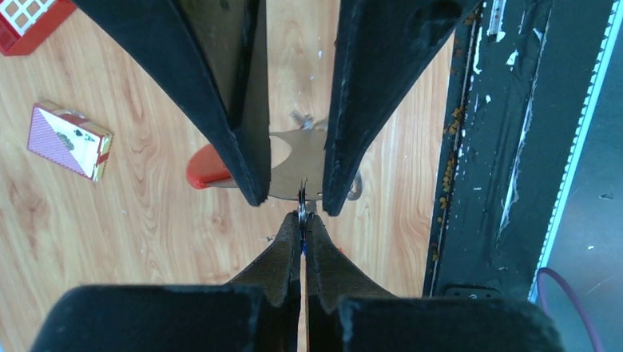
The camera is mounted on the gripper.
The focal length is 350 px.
[request] Estimate the true distance between point [260, 21] and point [577, 136].
[reply] The distance of point [260, 21] from point [577, 136] is about 40.7 centimeters.
[request] For this image, determine the depth of point [577, 136].
[reply] From the viewpoint of this photo, point [577, 136] is 37.4 centimeters away.
[request] How far from point [77, 166] is point [1, 67]?
[reply] Point [1, 67] and point [77, 166] sit about 14.7 centimeters from each other.
[request] Which object has the greater depth, point [260, 21] or point [475, 104]?
[reply] Of point [260, 21] and point [475, 104], the one with the larger depth is point [475, 104].
